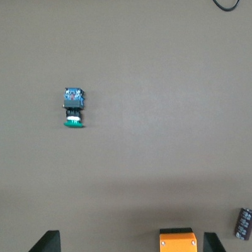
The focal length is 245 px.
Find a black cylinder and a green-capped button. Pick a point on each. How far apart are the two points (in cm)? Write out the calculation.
Black cylinder: pixel (245, 223), depth ~ 50.5 cm
Green-capped button: pixel (73, 108), depth ~ 50.2 cm
Difference across the image ~ 42.9 cm
Depth difference = 50.5 - 50.2 = 0.3 cm
Straight-line distance = sqrt(difference across the image**2 + depth difference**2) = sqrt(42.9**2 + 0.3**2) = 42.9 cm
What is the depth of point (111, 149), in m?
0.530
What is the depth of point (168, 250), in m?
0.478
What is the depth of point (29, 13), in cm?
52.0
